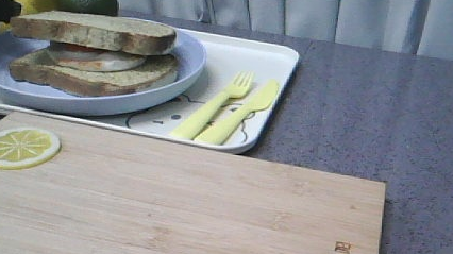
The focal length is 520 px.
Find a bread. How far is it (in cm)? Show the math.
Position in the image: (35, 68)
Edges: (9, 70), (175, 77)
Size in pixels = √((175 − 9)² + (77 − 70)²) = 166 px
Real size ≈ 16.0 cm
Distance from the camera = focal length × real size ÷ size in pixels = 520 × 16.0 ÷ 166 = 50.1 cm
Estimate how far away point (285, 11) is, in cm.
72.5
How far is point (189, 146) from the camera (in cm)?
44.5
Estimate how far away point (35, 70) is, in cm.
51.4
